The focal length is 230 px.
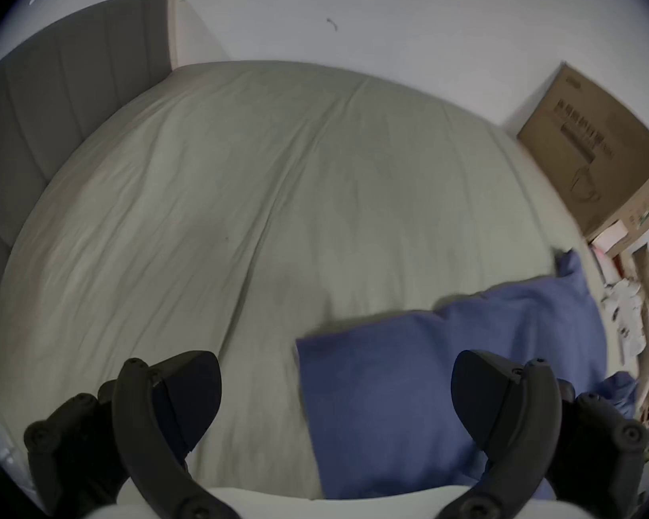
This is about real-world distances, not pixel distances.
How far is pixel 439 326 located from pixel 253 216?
0.725 ft

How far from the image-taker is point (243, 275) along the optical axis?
19.8cm

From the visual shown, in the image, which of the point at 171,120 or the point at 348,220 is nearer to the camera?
the point at 348,220

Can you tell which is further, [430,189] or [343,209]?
[430,189]

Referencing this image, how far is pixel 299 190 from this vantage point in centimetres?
26.1

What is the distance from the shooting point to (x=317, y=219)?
9.53 inches

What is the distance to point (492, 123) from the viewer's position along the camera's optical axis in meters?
0.658

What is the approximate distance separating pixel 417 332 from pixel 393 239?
106 mm

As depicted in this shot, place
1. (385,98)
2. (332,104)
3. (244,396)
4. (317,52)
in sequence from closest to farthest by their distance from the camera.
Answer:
1. (244,396)
2. (332,104)
3. (385,98)
4. (317,52)

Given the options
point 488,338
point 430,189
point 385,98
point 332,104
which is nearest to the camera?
point 488,338

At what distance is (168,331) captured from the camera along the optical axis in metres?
0.161

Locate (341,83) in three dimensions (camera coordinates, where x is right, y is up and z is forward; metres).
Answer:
(0.042, 0.481, 0.497)

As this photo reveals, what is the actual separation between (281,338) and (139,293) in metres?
0.146

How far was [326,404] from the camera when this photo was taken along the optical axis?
153 millimetres

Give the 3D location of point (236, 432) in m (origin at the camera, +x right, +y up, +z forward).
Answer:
(-0.068, -0.132, 0.132)

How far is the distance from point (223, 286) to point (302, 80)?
1.887 ft

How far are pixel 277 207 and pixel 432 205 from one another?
0.207 m

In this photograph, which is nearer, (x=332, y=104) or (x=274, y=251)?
(x=274, y=251)

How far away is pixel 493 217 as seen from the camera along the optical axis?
30.4 cm

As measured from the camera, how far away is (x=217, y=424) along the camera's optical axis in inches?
5.21

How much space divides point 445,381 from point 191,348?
0.223 m

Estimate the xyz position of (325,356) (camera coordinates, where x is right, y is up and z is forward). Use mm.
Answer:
(0, -78, 171)

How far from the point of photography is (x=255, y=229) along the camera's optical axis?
22.5 centimetres
